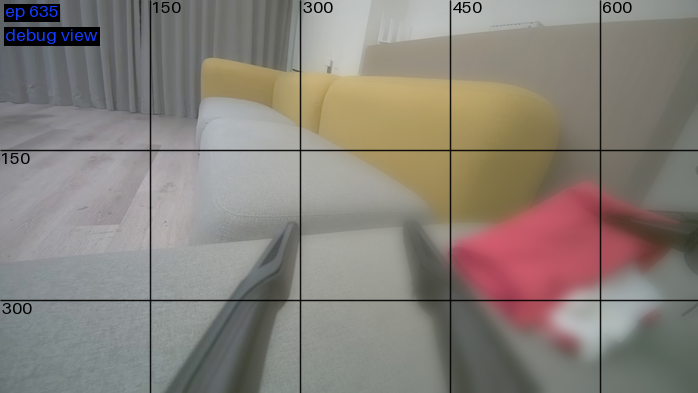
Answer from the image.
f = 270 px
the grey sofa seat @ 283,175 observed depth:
616 mm
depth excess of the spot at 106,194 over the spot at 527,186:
359 mm
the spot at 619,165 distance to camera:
645 mm
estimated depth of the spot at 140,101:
2749 mm
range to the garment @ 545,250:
302 mm
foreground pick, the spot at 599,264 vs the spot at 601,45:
The spot at 599,264
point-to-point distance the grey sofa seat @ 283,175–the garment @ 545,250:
506 mm
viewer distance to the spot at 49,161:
1263 mm
